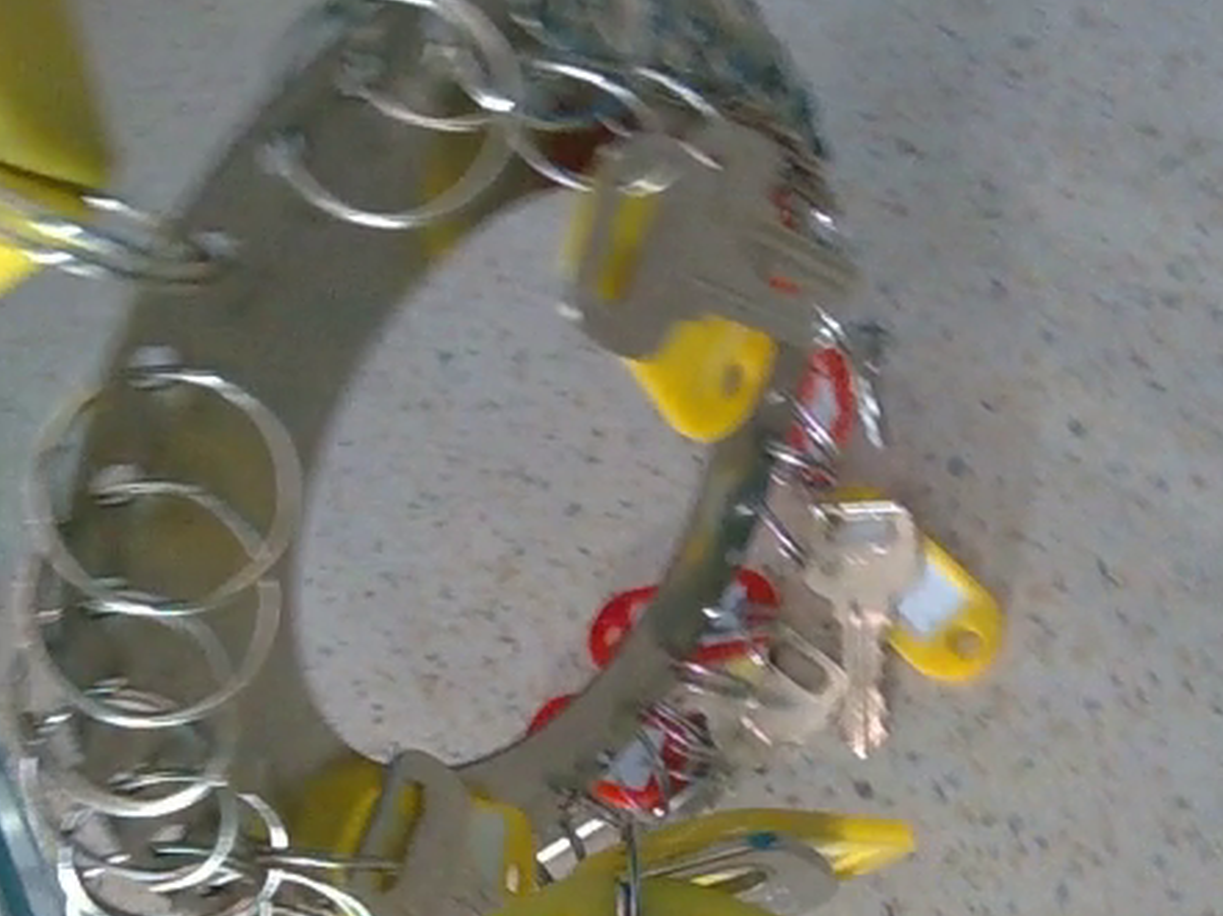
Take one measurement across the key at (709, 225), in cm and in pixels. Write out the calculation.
True span ≈ 2.2 cm
Edges: (703, 129), (715, 314)
Span in pixels = sqrt((715 - 703)^2 + (314 - 129)^2) = 185 px
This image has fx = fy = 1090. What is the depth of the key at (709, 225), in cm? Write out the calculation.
Depth = focal length * true span / span in pixels = 1090 * 2.2 / 185 = 13.0 cm
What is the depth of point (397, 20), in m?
0.099
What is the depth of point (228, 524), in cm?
10.4
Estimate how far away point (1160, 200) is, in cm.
24.3
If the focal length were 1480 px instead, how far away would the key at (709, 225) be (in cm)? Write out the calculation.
Depth = focal length * true span / span in pixels = 1480 * 2.2 / 185 = 17.6 cm
